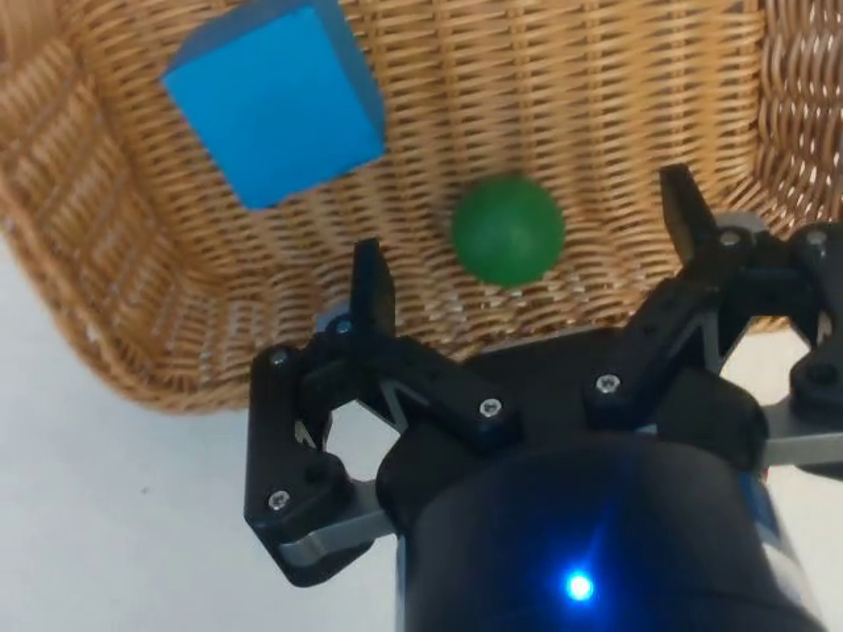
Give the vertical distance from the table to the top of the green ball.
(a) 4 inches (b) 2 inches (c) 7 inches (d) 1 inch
b
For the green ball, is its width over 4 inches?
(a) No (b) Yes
a
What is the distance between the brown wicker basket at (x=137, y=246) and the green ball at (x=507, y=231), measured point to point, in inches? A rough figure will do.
6 inches.
